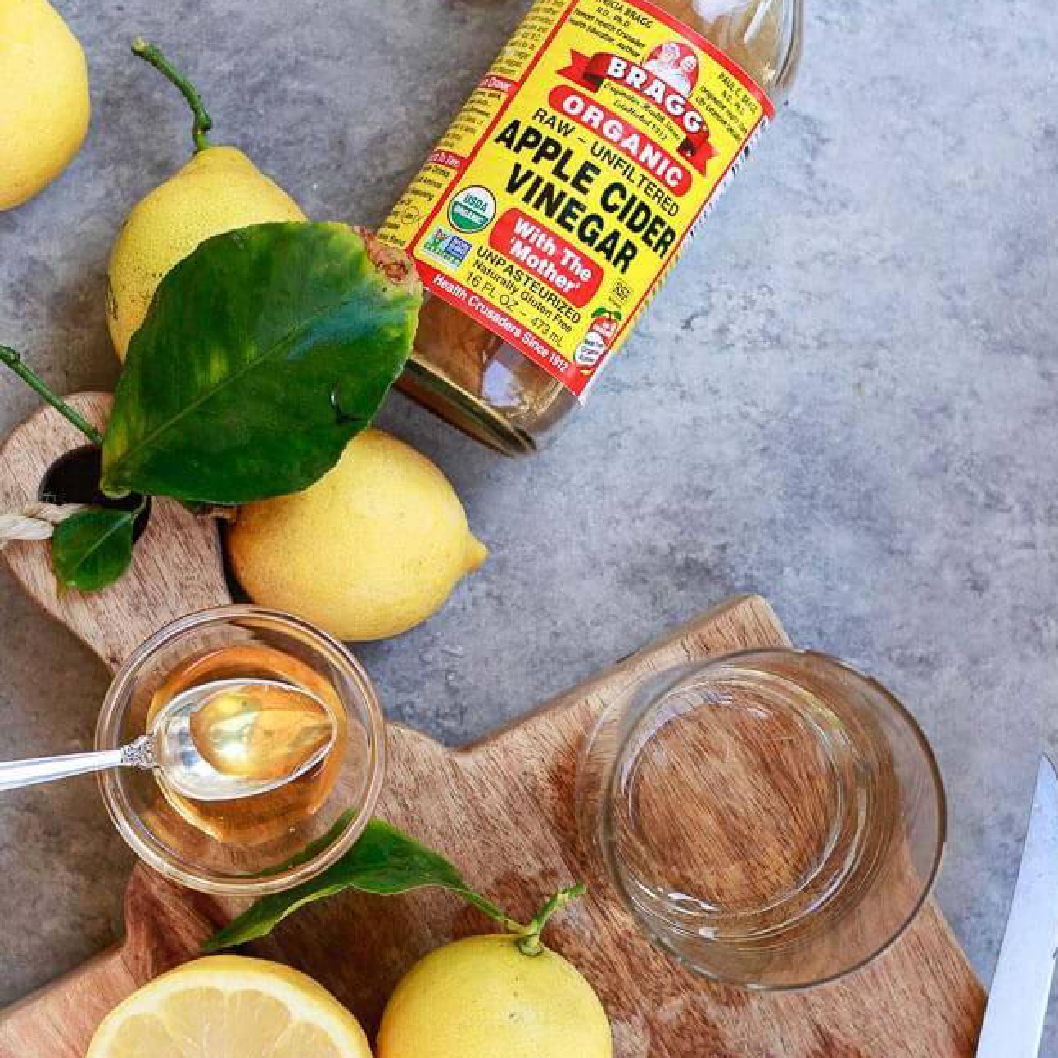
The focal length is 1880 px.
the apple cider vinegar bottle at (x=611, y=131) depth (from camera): 0.50 m
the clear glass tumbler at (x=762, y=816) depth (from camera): 0.54 m
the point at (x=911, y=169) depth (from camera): 0.59 m
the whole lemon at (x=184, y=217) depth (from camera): 0.50 m
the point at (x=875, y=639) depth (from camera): 0.58 m
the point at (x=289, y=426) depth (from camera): 0.48 m
